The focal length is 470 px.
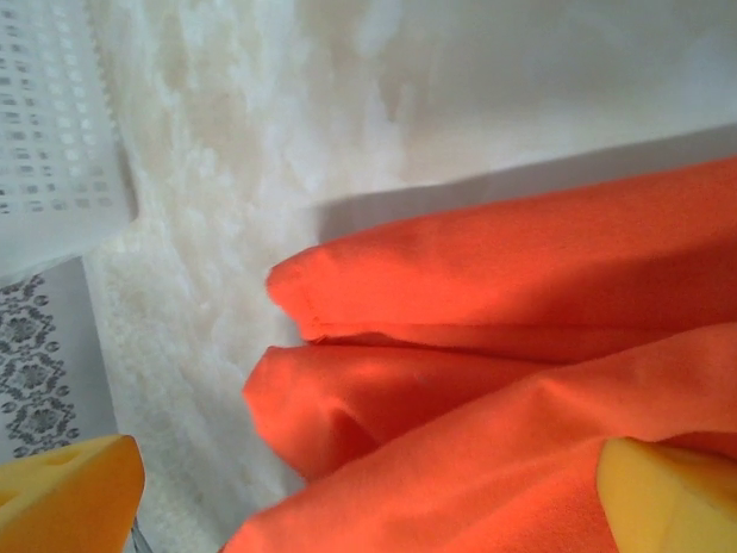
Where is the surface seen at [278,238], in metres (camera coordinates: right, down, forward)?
(-0.038, -0.016, 0.199)

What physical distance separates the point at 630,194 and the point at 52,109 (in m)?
0.334

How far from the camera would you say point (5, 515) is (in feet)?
0.202

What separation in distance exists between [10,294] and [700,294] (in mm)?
660

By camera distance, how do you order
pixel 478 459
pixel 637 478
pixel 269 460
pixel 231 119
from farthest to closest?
pixel 269 460 > pixel 231 119 > pixel 478 459 > pixel 637 478

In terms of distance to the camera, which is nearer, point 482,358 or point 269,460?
point 482,358

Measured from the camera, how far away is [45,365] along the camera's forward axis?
56.9 centimetres

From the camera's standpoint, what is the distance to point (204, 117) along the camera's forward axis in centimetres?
22.7

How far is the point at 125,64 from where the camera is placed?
0.294 metres

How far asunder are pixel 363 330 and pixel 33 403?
603 millimetres

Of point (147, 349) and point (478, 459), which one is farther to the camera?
point (147, 349)

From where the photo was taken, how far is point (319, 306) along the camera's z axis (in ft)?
0.481

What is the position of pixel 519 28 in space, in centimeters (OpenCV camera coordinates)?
(3.4, -5.5, 10.4)

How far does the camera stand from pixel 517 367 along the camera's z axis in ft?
0.351

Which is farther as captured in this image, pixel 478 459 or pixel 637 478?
pixel 478 459

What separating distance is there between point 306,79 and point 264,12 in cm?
3.5

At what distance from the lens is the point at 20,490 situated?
0.068 m

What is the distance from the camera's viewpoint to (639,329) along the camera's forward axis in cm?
9.2

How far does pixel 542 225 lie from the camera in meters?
0.098

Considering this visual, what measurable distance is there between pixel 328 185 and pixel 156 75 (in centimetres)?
16.3

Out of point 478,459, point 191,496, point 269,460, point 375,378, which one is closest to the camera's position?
point 478,459

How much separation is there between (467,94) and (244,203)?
127 millimetres

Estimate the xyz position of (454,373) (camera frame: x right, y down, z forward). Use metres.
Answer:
(0.022, 0.024, 0.118)
